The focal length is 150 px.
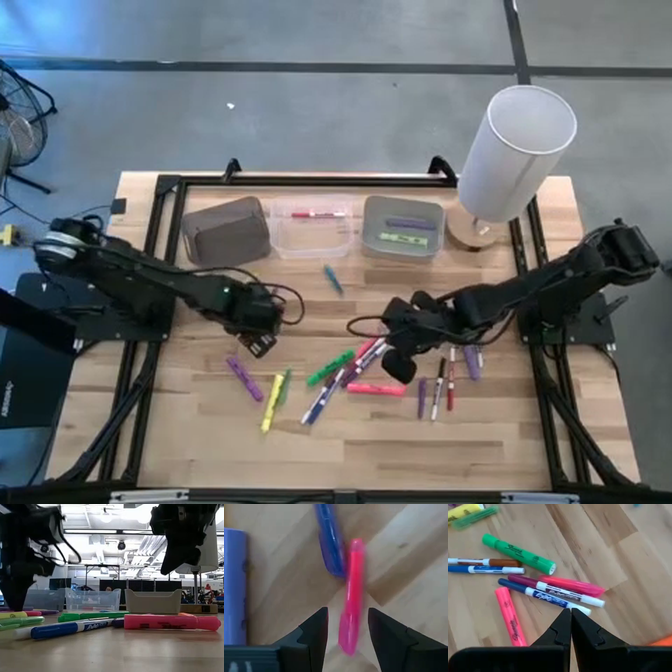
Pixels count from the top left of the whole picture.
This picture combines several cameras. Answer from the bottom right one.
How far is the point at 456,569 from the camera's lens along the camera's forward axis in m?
0.235

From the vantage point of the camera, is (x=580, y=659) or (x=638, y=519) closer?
(x=580, y=659)

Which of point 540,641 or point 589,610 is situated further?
point 589,610

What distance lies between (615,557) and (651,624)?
0.303 ft

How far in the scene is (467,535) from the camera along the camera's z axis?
252 millimetres

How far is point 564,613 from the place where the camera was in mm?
94

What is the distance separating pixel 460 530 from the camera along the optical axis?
0.845 ft

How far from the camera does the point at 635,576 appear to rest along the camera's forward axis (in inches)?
7.48

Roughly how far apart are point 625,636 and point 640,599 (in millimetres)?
48

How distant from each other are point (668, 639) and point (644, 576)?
7.5 cm

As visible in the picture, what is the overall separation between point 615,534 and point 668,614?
11.7 cm

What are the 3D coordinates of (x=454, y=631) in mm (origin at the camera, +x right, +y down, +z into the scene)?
(-163, 67, 229)

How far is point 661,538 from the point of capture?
191 millimetres

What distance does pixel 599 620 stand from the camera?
0.190 metres

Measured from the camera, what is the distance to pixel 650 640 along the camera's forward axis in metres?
0.176

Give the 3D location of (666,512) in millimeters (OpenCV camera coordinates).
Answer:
(135, -97, 195)

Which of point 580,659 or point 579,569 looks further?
point 579,569
